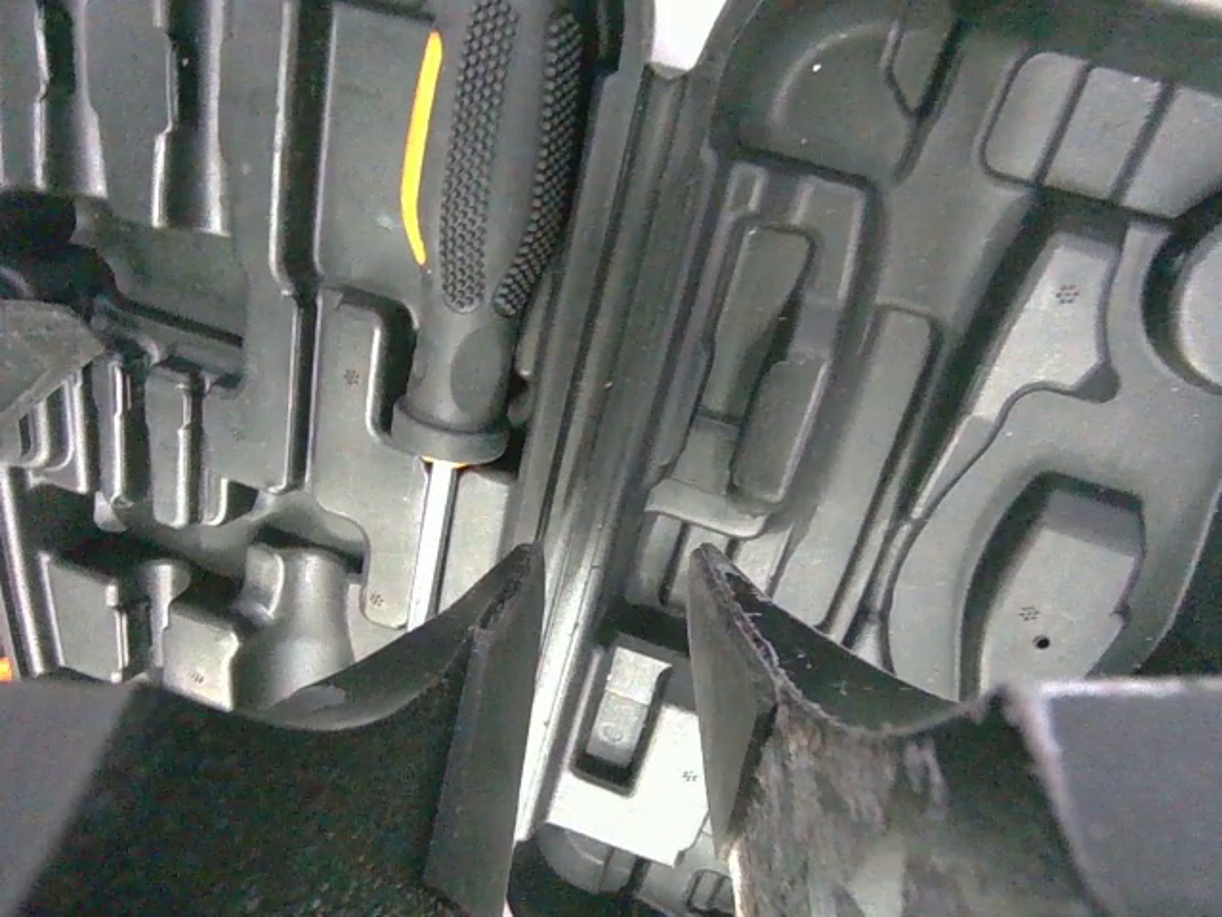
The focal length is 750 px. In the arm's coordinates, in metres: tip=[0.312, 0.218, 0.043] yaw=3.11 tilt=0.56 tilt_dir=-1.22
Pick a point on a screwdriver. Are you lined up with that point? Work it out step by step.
Screwdriver: at (489, 157)
Where the gripper would land: (634, 522)
Error right in the picture ≈ -0.024 m
Error up in the picture ≈ 0.075 m
Picture right, in the arm's axes = (cos(yaw), sin(yaw)) = (cos(3.11), sin(3.11)) = (-1.000, 0.032)
Picture up, in the arm's axes = (-sin(yaw), cos(yaw)) = (-0.032, -1.000)
Move = error right * picture right + error up * picture up = -0.024 * (-1.000, 0.032) + 0.075 * (-0.032, -1.000) = (0.022, -0.076) m
Goal = tip + move = (0.312, 0.218) + (0.022, -0.076) = (0.334, 0.142) m
Length of the move = sqrt(0.022^2 + (-0.076)^2) = 0.079 m
Lined up (within 0.02 m)? 0.079 >= 0.02, so no
